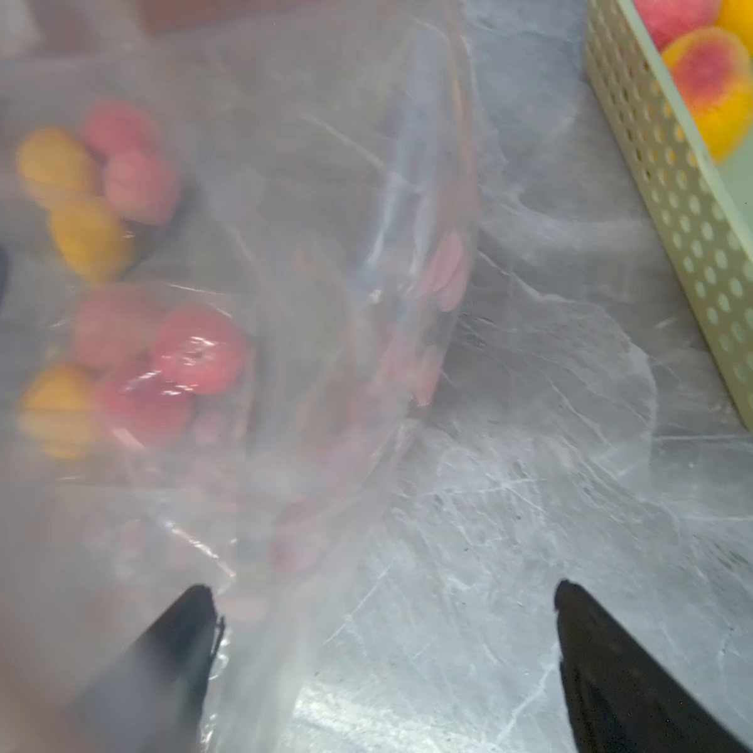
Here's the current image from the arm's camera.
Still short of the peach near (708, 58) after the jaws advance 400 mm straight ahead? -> nope
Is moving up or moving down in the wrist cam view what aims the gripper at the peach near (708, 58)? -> up
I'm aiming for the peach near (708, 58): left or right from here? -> right
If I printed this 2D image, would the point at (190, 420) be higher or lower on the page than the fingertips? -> higher
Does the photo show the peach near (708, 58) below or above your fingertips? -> above
